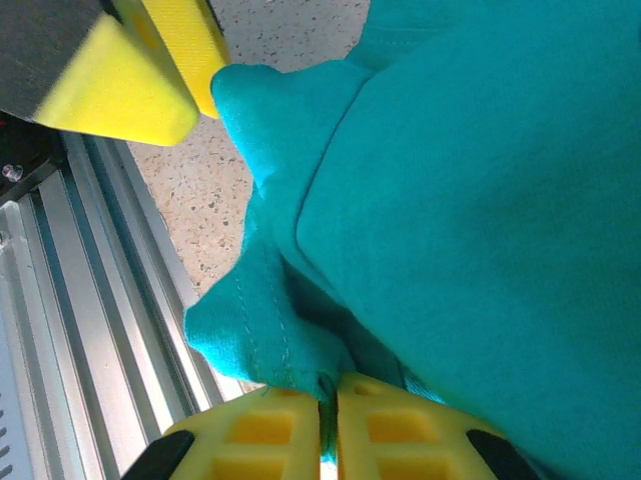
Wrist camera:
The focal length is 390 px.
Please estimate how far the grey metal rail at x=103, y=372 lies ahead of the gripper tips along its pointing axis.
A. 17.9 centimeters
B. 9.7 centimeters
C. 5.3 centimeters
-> B. 9.7 centimeters
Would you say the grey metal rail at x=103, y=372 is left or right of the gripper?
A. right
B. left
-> B. left
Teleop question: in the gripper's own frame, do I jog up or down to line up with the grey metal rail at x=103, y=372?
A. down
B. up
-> A. down
